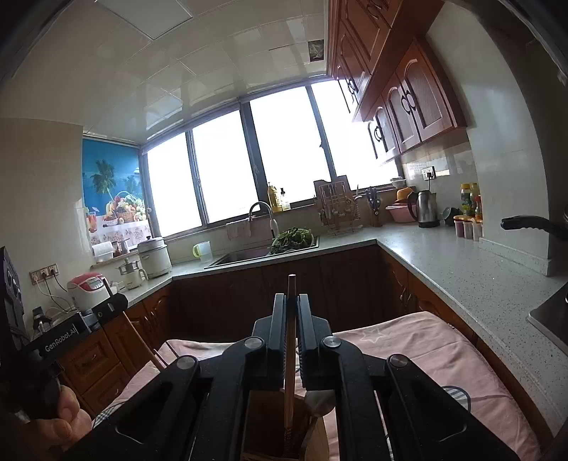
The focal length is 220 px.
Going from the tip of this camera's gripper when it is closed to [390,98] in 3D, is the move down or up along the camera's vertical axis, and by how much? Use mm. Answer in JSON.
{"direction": "up", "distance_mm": 888}

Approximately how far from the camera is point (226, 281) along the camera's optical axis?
1379 millimetres

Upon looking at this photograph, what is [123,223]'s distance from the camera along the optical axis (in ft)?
5.66

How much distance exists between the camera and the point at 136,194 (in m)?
1.96

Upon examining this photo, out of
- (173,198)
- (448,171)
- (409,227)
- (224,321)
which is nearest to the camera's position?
(448,171)

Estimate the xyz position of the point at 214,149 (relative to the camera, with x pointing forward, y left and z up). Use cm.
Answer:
(200.8, 76.1, 96.4)

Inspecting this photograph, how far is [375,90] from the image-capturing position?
1.01 meters

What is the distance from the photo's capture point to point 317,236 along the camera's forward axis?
1.72 meters

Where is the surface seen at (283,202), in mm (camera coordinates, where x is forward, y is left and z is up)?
(1847, 42, 347)

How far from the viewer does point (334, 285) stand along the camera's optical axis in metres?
1.29

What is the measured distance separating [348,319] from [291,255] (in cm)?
56.0

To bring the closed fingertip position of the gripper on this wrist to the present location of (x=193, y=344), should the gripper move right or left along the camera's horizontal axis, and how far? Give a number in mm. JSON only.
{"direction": "left", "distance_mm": 297}

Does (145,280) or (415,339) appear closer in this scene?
(415,339)

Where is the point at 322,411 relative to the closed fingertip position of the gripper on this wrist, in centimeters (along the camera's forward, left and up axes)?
(2.0, -2.8, -11.1)

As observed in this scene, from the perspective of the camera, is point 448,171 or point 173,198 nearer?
point 448,171

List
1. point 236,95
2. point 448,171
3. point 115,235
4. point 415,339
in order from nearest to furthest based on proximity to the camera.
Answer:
1. point 415,339
2. point 448,171
3. point 115,235
4. point 236,95

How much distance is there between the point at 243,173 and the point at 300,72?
114.6cm

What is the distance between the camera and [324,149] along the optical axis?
1.86 meters

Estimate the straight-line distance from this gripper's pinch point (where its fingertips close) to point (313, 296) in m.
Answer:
1.24

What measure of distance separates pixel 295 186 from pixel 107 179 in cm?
188.7

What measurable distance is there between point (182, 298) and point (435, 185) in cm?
199.3

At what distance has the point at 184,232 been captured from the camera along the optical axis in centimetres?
210.7

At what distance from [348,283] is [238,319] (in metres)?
0.78

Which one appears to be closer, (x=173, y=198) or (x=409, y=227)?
(x=409, y=227)

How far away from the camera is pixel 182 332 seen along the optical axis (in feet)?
4.60

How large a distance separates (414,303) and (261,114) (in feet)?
6.72

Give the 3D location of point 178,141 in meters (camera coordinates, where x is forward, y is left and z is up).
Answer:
(2.020, 1.224, 1.131)
